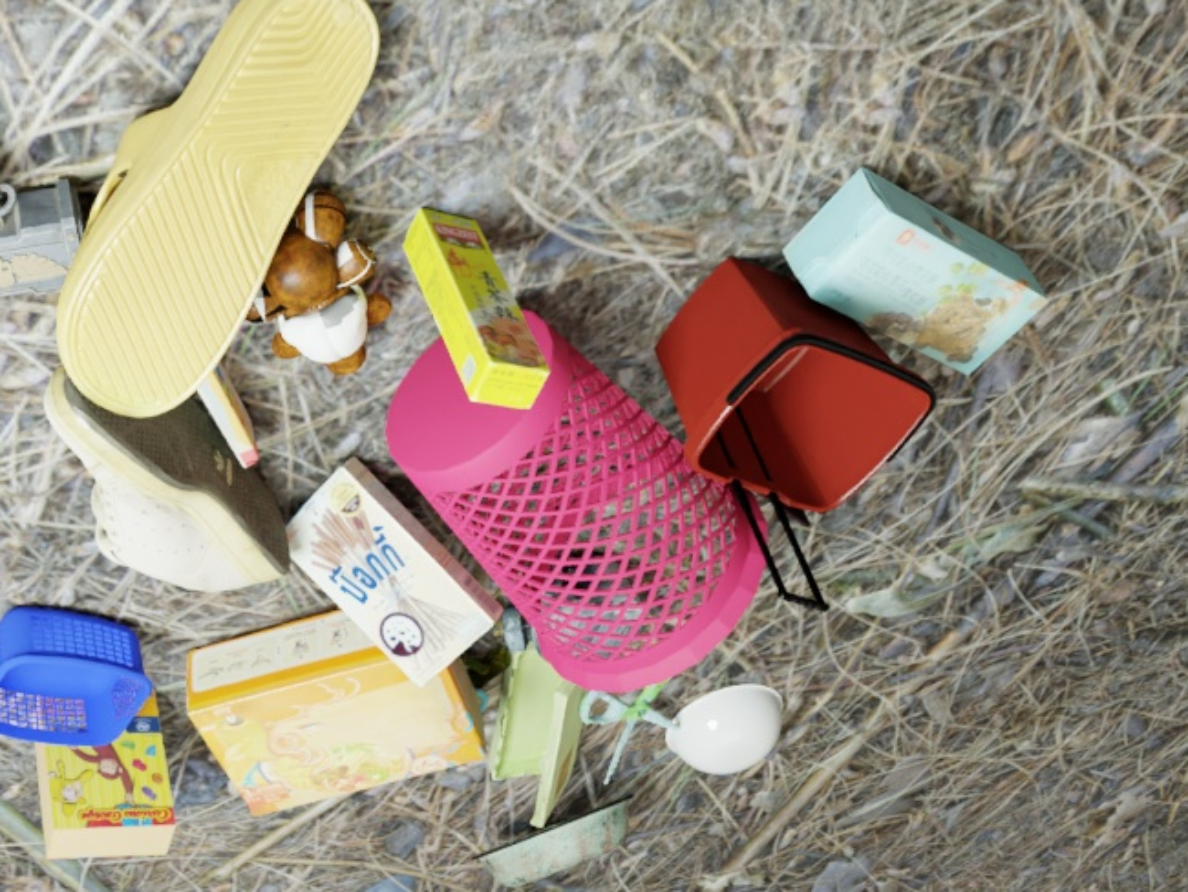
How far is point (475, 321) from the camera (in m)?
0.95
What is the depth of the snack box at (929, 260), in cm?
109.7
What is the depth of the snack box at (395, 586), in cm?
116.0
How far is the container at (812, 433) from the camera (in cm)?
106.8
